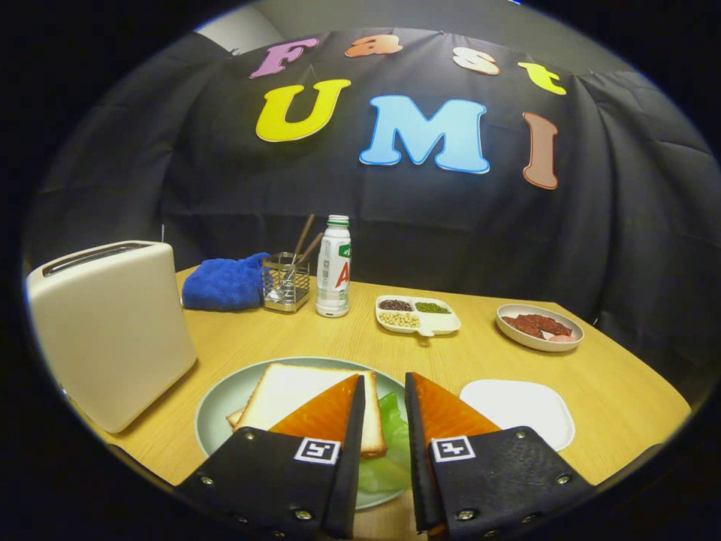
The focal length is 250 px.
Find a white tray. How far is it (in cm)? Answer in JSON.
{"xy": [438, 324], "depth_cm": 43.1}
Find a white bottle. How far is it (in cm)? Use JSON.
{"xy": [336, 243], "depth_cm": 41.0}
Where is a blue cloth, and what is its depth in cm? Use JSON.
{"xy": [221, 288], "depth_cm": 38.7}
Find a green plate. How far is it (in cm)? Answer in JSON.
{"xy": [225, 399], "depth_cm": 17.6}
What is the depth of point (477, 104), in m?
0.511
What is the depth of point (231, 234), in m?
0.654
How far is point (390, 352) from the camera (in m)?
0.348
